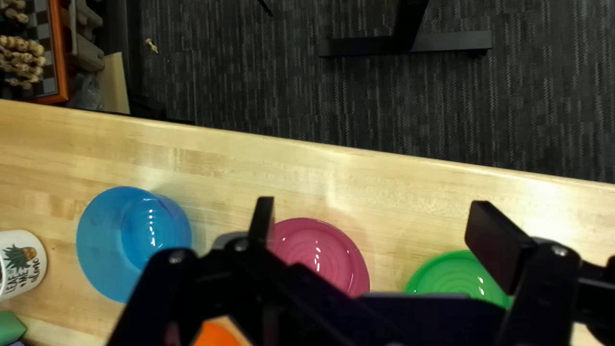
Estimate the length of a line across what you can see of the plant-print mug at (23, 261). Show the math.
Real size ~ 7.2 cm
Opposite edges: (23, 230), (23, 292)
Size in the image = 292 - 230 = 62 px
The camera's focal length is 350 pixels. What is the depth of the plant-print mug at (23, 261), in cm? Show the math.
Depth = focal length * real size / size in the image = 350 * 7.2 / 62 = 40.6 cm
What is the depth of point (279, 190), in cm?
37.4
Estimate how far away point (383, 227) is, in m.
0.359
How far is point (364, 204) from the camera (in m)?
0.361
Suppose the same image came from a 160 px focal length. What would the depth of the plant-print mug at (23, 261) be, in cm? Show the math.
Depth = focal length * real size / size in the image = 160 * 7.2 / 62 = 18.6 cm
